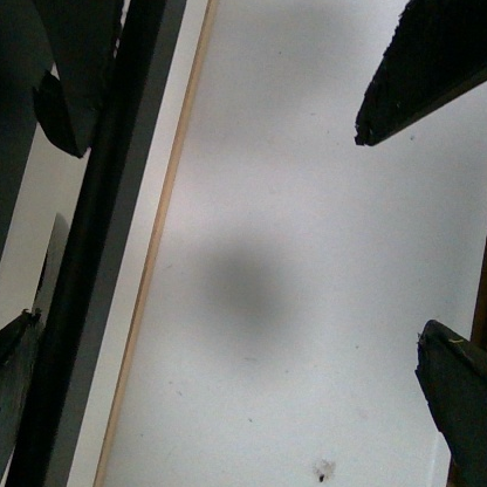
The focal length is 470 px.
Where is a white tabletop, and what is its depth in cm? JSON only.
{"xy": [275, 107], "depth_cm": 24.7}
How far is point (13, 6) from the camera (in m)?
0.097
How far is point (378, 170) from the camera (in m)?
0.231
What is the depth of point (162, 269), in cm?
24.9
